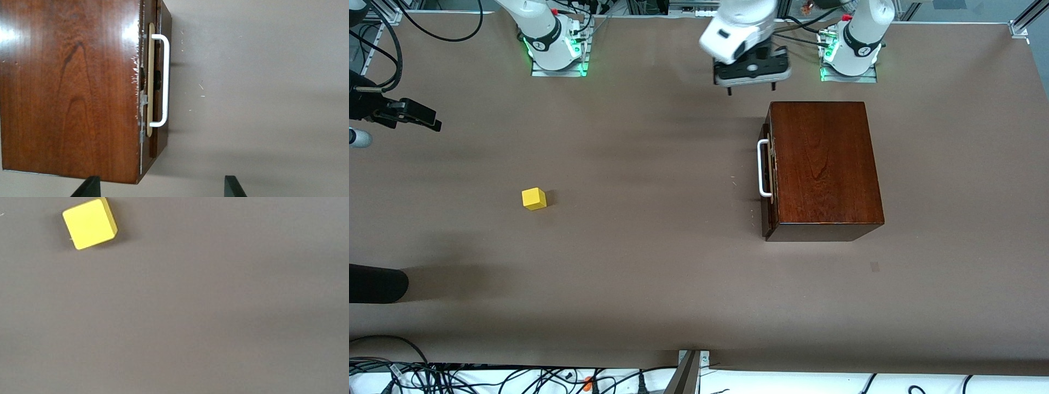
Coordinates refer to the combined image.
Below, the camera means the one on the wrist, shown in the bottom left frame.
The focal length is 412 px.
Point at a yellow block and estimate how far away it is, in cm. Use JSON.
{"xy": [90, 223], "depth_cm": 49.0}
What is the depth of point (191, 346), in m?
0.579
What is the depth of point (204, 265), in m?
0.548
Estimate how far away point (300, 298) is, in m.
0.556
